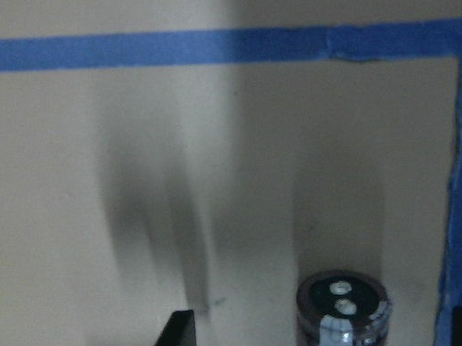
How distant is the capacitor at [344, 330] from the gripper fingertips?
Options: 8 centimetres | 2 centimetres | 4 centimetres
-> 4 centimetres
